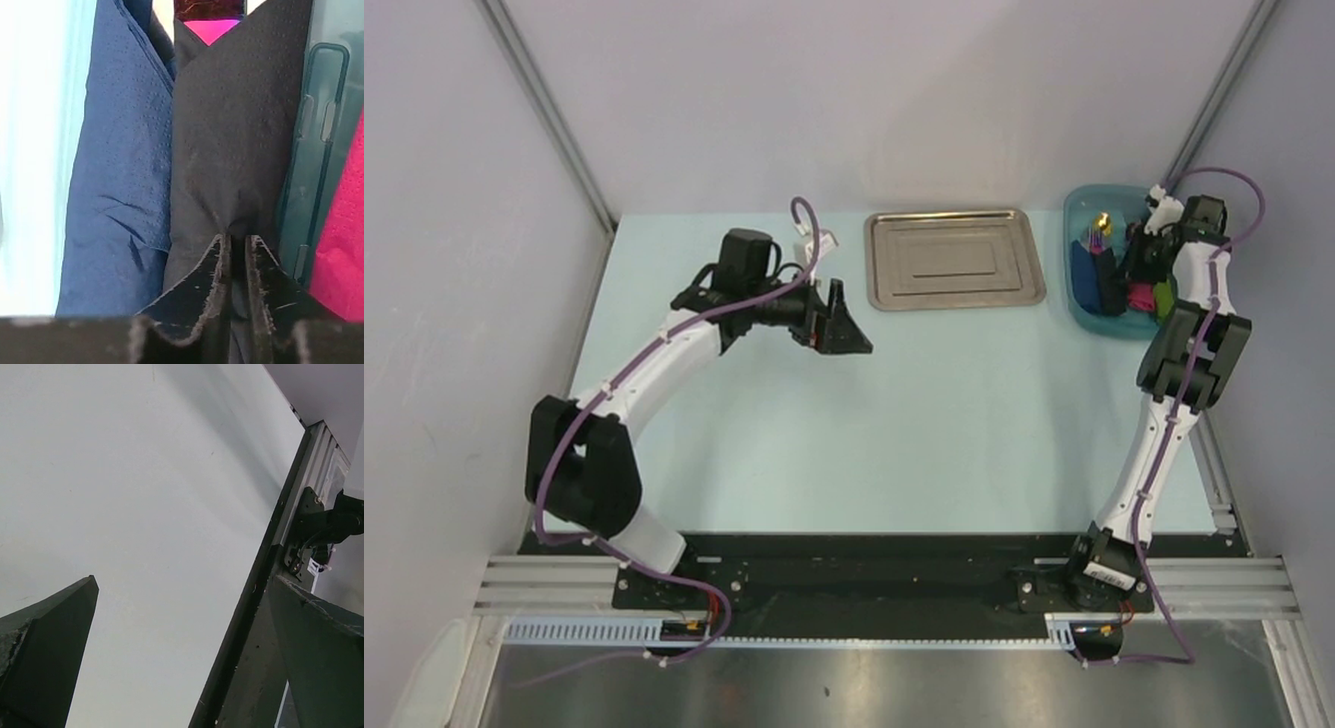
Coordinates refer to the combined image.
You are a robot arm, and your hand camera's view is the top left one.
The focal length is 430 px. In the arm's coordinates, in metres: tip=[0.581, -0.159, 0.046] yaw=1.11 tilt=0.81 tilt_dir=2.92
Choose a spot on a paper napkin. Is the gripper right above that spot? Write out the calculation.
Paper napkin: at (237, 115)
Where the gripper would land: (238, 242)
Gap right in the picture ~ 0.003 m
Gap up in the picture ~ 0.044 m
Picture right, in the arm's axes = (cos(yaw), sin(yaw)) = (cos(1.11), sin(1.11)) = (0.445, 0.896)
Picture up, in the arm's axes = (-sin(yaw), cos(yaw)) = (-0.896, 0.445)
Move = gap right * picture right + gap up * picture up = 0.003 * (0.445, 0.896) + 0.044 * (-0.896, 0.445) = (-0.038, 0.022) m
Target = tip + move = (0.581, -0.159) + (-0.038, 0.022) = (0.543, -0.137) m
Length of the move = sqrt((-0.038)**2 + 0.022**2) = 0.044 m
Lined up (within 0.02 m)? 0.044 >= 0.02, so no
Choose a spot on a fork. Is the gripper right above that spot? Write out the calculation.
Fork: at (209, 6)
Where the gripper would land: (238, 242)
Gap right in the picture ~ -0.008 m
Gap up in the picture ~ 0.079 m
Picture right, in the arm's axes = (cos(yaw), sin(yaw)) = (cos(1.11), sin(1.11)) = (0.445, 0.896)
Picture up, in the arm's axes = (-sin(yaw), cos(yaw)) = (-0.896, 0.445)
Move = gap right * picture right + gap up * picture up = -0.008 * (0.445, 0.896) + 0.079 * (-0.896, 0.445) = (-0.074, 0.028) m
Target = tip + move = (0.581, -0.159) + (-0.074, 0.028) = (0.507, -0.131) m
Length of the move = sqrt((-0.074)**2 + 0.028**2) = 0.079 m
Lined up (within 0.02 m)? 0.079 >= 0.02, so no
